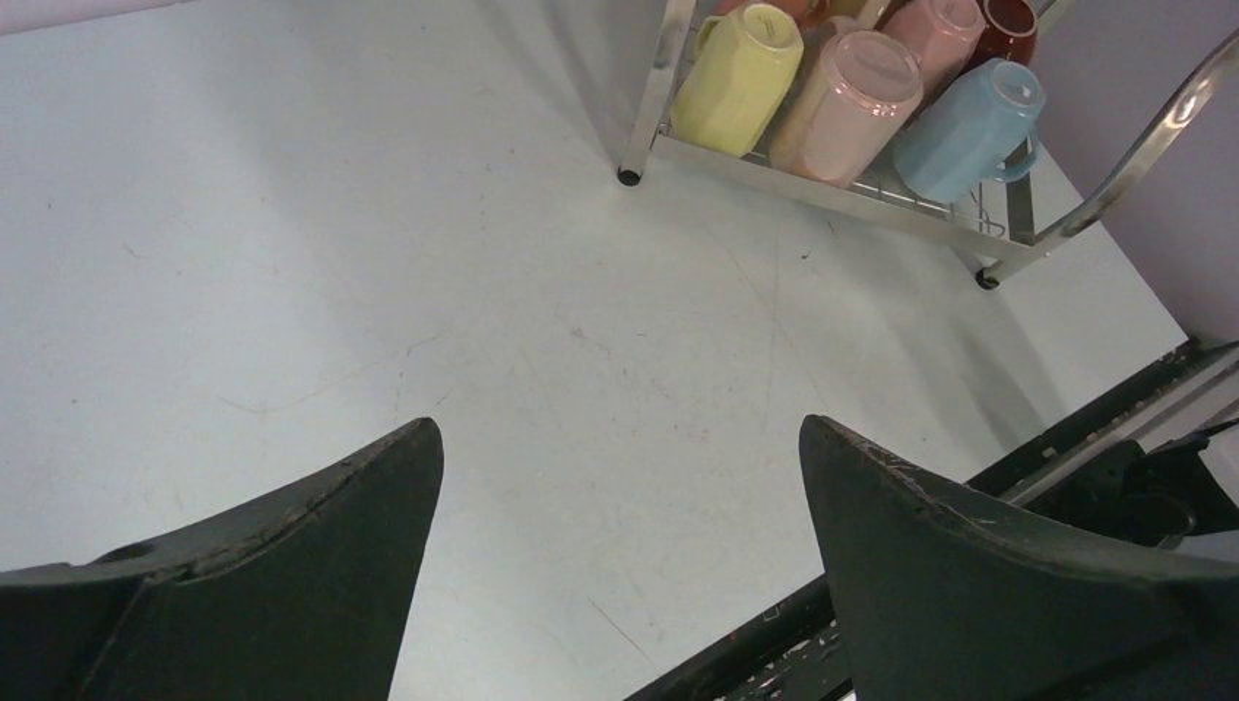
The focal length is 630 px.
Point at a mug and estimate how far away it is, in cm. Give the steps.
Location: (750, 47)
Edges: (695, 61), (784, 93)
Apparent size = sqrt((784 - 695)^2 + (93 - 61)^2) = 95 px
Real size: about 7.6 cm
Depth = focal length * real size / apparent size = 630 * 7.6 / 95 = 50.4 cm
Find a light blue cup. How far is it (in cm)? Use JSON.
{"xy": [953, 149], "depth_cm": 54.4}
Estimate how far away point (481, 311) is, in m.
0.525
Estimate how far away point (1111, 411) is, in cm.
62.1
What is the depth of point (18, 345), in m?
0.450
